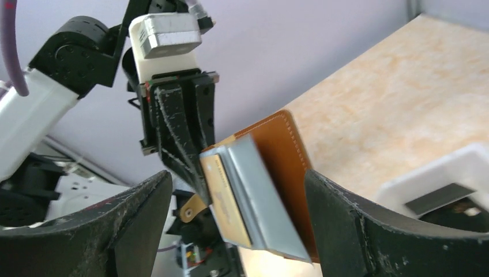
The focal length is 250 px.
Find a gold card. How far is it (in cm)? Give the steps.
Location: (228, 217)
Opposite edges: (206, 156), (238, 244)
Apparent span = sqrt((238 - 206)^2 + (244 - 156)^2) = 94 px
Actual span: about 8.6 cm
Distance from the camera = focal length * actual span / apparent span = 250 * 8.6 / 94 = 22.9 cm
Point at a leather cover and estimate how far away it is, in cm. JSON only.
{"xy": [274, 132], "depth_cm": 18.1}
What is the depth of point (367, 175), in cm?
48.6
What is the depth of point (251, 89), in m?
0.734
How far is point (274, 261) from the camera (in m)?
0.478
